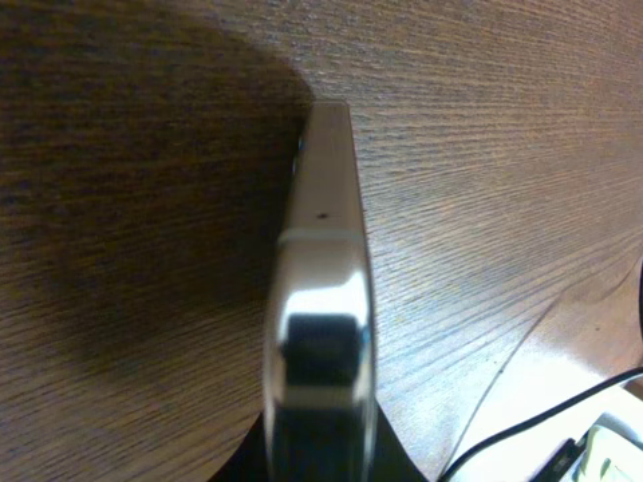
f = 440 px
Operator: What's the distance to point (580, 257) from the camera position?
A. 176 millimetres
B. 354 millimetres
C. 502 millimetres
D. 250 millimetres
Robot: D
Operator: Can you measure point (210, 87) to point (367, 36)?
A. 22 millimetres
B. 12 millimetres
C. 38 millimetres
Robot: C
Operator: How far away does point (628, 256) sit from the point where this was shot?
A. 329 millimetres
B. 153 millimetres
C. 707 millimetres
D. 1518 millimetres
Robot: A
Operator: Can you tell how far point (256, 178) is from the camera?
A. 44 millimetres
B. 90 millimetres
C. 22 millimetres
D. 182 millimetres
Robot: B
